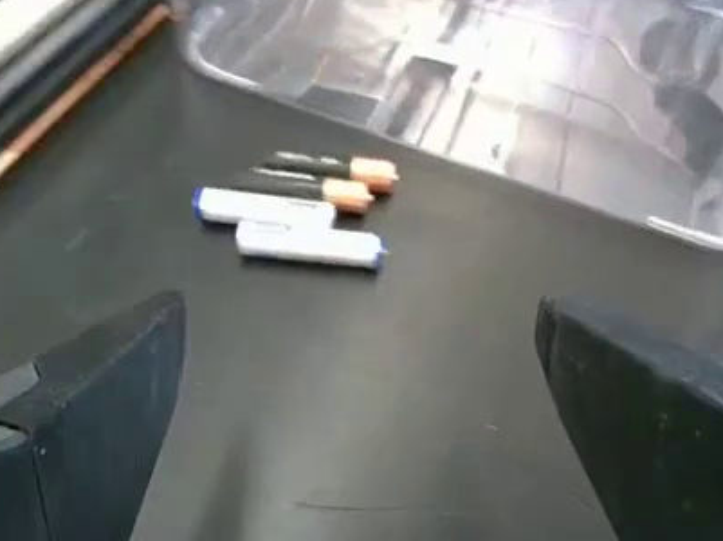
Q1. From the viewpoint of someone facing the lens, which side is the white battery @ <224, 206> on when compared to the copper-tipped battery @ <368, 170>, right or left?
A1. Right

Q2. Suppose wrapping paper unrolled sideways across the frame reached the copper-tipped battery @ <368, 170> first and the white battery @ <224, 206> second. Which edge, left or right, did it start at?
A2. Right

